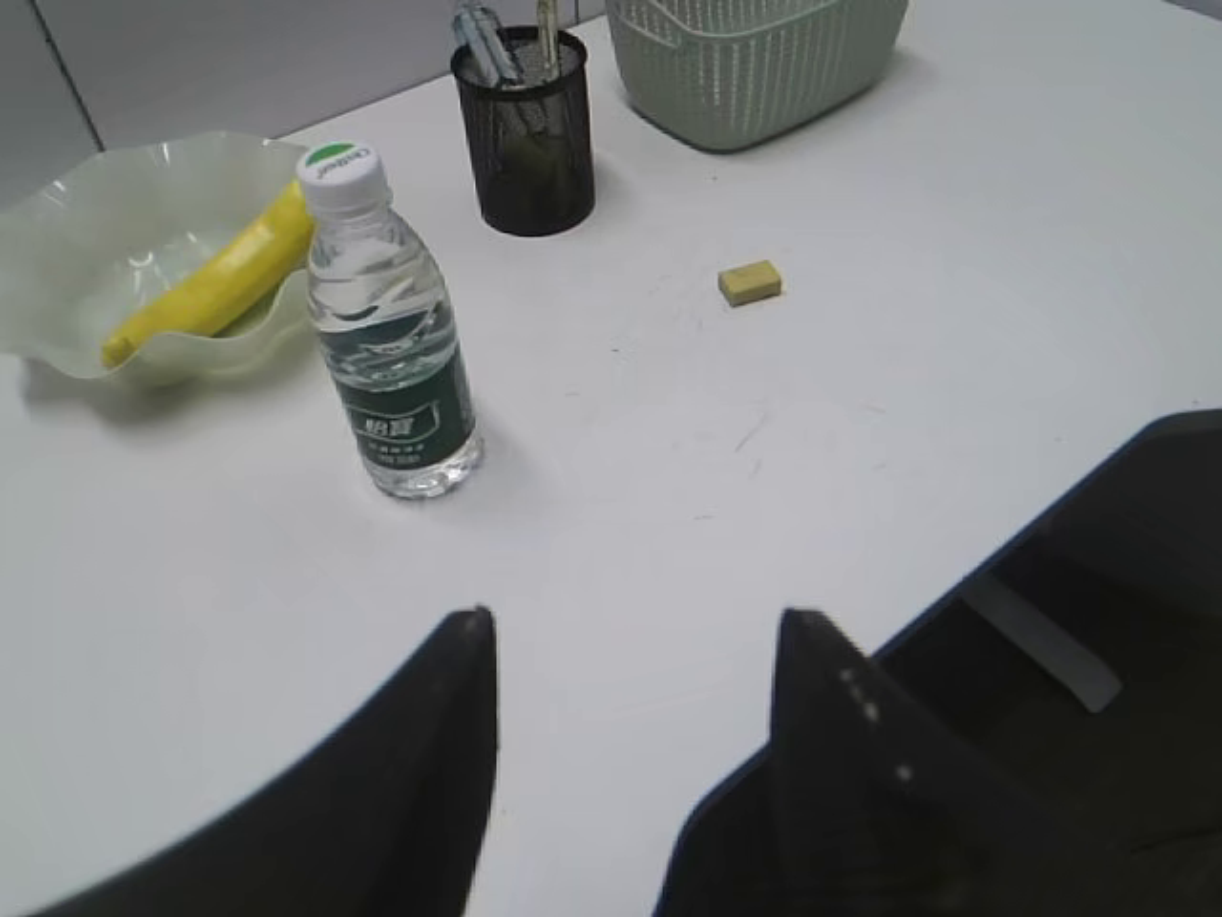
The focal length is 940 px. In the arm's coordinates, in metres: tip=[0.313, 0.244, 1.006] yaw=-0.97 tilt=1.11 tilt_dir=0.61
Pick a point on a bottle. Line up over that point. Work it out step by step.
Bottle: pixel (379, 300)
Where the gripper would land: below the image
Offset right in the image ~ -0.099 m
Offset up in the image ~ 0.225 m
Image right, in the arm's axes = (cos(yaw), sin(yaw)) = (cos(-0.97), sin(-0.97)) = (0.565, -0.825)
Image up, in the arm's axes = (-sin(yaw), cos(yaw)) = (0.825, 0.565)
Move = offset right * image right + offset up * image up = -0.099 * (0.565, -0.825) + 0.225 * (0.825, 0.565) = (0.130, 0.209) m
Goal = tip + move = (0.313, 0.244) + (0.130, 0.209) = (0.443, 0.453) m
Distance to move = sqrt(0.130**2 + 0.209**2) = 0.246 m
Lined up before moving (within 0.02 m)? 0.246 >= 0.02, so no
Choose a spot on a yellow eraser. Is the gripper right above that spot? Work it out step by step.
Yellow eraser: pixel (745, 285)
Where the gripper would land: below the image
Offset right in the image ~ 0.064 m
Offset up in the image ~ 0.361 m
Image right, in the arm's axes = (cos(yaw), sin(yaw)) = (cos(-0.97), sin(-0.97)) = (0.565, -0.825)
Image up, in the arm's axes = (-sin(yaw), cos(yaw)) = (0.825, 0.565)
Move = offset right * image right + offset up * image up = 0.064 * (0.565, -0.825) + 0.361 * (0.825, 0.565) = (0.334, 0.151) m
Goal = tip + move = (0.313, 0.244) + (0.334, 0.151) = (0.647, 0.395) m
Distance to move = sqrt(0.334**2 + 0.151**2) = 0.367 m
Lined up (within 0.02 m)? 0.367 >= 0.02, so no
